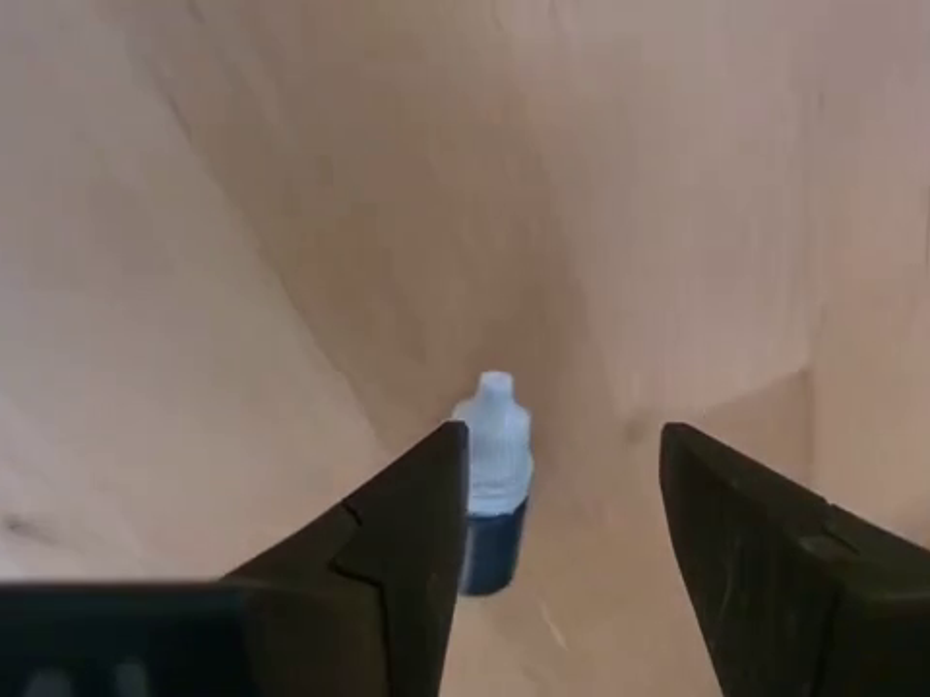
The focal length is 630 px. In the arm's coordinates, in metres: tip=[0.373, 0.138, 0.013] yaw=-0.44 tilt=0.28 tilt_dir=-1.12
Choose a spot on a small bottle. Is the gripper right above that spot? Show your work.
Small bottle: pixel (495, 417)
Going straight down, the gripper lands at: (550, 389)
Gap right in the picture ≈ -0.013 m
Gap up in the picture ≈ -0.001 m
Picture right, in the arm's axes = (cos(yaw), sin(yaw)) = (cos(-0.44), sin(-0.44)) = (0.905, -0.426)
Picture up, in the arm's axes = (-sin(yaw), cos(yaw)) = (0.426, 0.905)
Move = gap right × picture right + gap up × picture up = -0.013 × (0.905, -0.426) + (-0.001) × (0.426, 0.905) = (-0.012, 0.005) m
Goal = tip + move = (0.373, 0.138) + (-0.012, 0.005) = (0.361, 0.143) m
Distance to move = √((-0.012)² + 0.005²) = 0.013 m
Lined up (within 0.02 m)? 0.013 < 0.02, so yes
